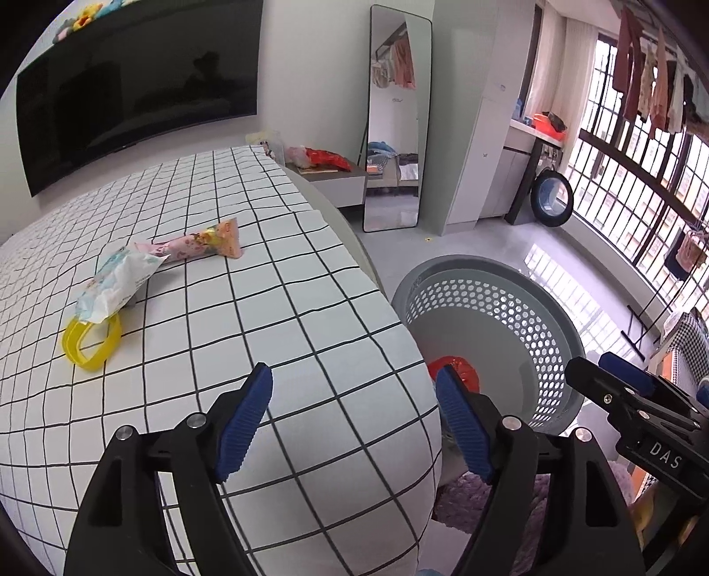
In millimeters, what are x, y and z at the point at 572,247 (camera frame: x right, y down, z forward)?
(2227, -502, 2075)

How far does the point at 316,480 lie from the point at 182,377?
4.79 inches

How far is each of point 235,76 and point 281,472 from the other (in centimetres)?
146.5

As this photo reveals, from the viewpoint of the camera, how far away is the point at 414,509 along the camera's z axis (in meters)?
0.129

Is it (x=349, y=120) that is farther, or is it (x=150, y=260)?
(x=349, y=120)

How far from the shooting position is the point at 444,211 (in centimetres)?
166.4

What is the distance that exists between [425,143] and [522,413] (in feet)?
5.438

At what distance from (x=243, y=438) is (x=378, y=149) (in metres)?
1.606

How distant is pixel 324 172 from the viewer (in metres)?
1.358

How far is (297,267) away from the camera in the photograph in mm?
264

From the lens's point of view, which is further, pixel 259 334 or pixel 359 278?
pixel 359 278

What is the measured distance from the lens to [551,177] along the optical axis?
1609 millimetres

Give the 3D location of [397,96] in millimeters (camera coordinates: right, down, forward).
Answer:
(245, -1136, 1220)

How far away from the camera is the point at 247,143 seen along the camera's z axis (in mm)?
1175

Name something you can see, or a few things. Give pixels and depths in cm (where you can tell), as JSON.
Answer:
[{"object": "crumpled white wrapper", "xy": [116, 284]}, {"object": "checked bed", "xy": [275, 337], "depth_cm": 20.4}, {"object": "pink snack wrapper", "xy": [195, 243], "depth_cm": 23.9}, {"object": "yellow ring", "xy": [91, 339]}]

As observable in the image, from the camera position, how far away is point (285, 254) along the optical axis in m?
0.276

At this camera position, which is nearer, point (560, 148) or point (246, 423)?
point (246, 423)

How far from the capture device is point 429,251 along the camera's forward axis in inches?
63.53
